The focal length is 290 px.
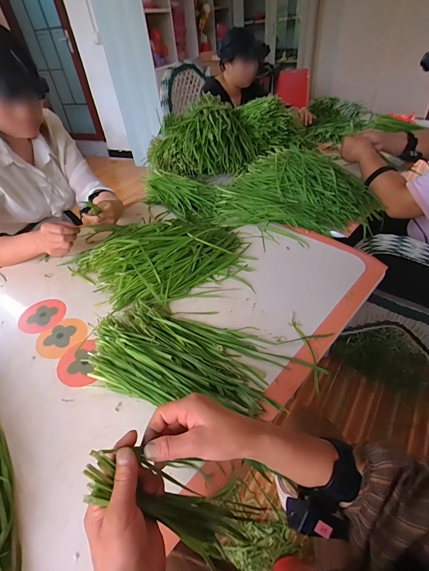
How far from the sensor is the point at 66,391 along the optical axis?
483 mm

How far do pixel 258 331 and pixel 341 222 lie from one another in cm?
42.9

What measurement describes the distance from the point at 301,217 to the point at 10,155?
2.610ft

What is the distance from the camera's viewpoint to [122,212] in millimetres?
879

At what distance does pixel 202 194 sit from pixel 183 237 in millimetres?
254

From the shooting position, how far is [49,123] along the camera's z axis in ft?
2.928

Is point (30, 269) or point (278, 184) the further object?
point (278, 184)

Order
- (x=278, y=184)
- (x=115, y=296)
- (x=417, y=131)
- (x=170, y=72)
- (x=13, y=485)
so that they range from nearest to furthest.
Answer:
(x=13, y=485), (x=115, y=296), (x=278, y=184), (x=417, y=131), (x=170, y=72)

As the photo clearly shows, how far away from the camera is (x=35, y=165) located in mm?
879

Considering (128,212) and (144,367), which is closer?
(144,367)

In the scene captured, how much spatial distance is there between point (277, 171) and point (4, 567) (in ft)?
3.087

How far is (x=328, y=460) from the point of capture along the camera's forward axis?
0.324 meters

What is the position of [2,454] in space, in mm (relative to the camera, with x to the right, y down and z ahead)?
(-300, 239, 412)

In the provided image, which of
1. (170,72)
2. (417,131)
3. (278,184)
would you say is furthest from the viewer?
(170,72)

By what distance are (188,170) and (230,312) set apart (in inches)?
25.90

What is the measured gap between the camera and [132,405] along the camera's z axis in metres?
0.460

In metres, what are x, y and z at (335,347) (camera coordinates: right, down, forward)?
(0.549, 0.280, 1.323)

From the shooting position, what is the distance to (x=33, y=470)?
398 mm

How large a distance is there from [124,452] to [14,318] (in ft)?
1.577

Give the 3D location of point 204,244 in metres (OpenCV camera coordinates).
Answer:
(-0.024, -0.097, 0.688)

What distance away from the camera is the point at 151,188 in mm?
960

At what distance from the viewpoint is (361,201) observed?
32.58 inches

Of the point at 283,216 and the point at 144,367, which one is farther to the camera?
the point at 283,216
